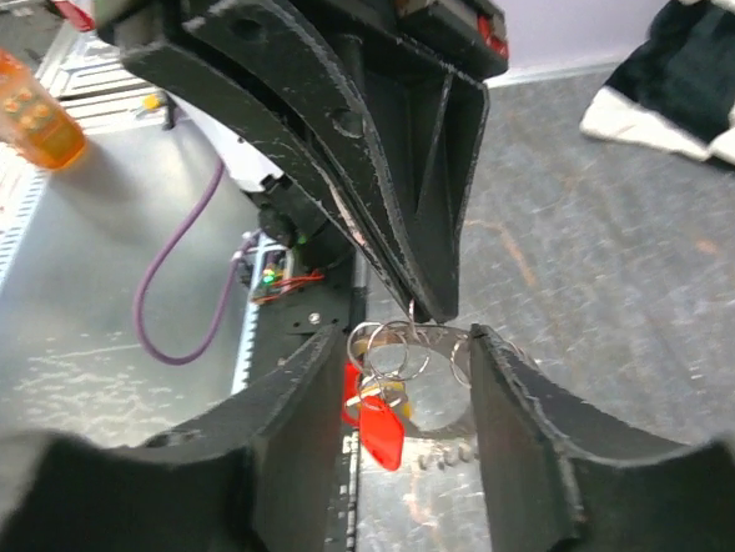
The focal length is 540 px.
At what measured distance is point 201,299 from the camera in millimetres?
607

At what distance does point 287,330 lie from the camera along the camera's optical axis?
552 millimetres

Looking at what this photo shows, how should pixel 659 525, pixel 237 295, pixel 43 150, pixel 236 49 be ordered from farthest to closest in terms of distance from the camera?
pixel 43 150
pixel 237 295
pixel 236 49
pixel 659 525

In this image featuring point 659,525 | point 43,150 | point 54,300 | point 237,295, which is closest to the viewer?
point 659,525

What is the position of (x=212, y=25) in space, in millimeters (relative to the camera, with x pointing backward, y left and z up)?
(-116, 32, 53)

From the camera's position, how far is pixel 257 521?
0.064 m

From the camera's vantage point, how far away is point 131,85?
0.858 meters

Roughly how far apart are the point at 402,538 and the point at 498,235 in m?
0.302

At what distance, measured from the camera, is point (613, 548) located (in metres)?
0.049

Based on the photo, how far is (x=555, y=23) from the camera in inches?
26.74

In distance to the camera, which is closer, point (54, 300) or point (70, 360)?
point (70, 360)

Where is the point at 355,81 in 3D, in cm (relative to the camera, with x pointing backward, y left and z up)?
(-13.4, 0.3, 4.8)

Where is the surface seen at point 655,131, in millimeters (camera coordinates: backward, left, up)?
(-554, -311, 155)

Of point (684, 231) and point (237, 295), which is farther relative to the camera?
point (237, 295)

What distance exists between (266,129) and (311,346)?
0.063 metres

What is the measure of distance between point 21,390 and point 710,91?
2.547ft

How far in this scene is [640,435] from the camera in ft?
0.238

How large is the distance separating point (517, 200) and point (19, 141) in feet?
2.106

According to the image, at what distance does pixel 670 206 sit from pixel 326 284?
14.17 inches

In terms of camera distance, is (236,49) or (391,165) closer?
(236,49)

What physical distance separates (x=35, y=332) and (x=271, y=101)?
619 millimetres

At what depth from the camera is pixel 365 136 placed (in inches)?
5.56

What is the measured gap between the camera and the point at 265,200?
474mm
